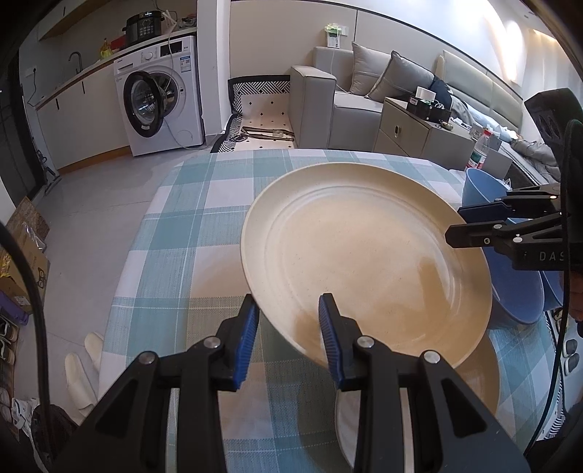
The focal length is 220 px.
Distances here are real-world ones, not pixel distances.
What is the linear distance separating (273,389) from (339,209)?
173 millimetres

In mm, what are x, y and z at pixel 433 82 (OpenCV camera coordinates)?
(1088, -1210, 1097)

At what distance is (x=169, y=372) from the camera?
6.2cm

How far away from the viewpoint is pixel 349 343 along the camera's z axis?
0.078m

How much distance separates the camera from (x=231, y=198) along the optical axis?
1.096 feet

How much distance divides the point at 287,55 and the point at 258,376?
2.062 metres

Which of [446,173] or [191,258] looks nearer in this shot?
[191,258]

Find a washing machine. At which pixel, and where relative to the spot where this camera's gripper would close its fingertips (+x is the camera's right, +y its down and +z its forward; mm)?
[160,98], offset (-724, -838, 771)

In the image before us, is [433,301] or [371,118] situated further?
[371,118]

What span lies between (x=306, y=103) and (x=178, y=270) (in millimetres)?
1203

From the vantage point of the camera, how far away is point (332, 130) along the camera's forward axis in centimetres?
124.1

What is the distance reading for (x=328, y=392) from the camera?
166 millimetres

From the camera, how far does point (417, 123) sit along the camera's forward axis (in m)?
0.710

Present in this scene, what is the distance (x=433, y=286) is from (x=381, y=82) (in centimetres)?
166.9

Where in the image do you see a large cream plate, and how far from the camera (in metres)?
(364, 254), 0.170 metres

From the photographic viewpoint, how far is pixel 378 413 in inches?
1.70

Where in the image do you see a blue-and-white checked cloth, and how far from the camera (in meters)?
(190,233), 0.283 meters

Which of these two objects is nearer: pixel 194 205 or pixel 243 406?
pixel 243 406

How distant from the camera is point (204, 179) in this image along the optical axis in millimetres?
370

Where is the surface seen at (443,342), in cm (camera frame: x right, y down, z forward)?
(10.4, 6.8, 11.3)
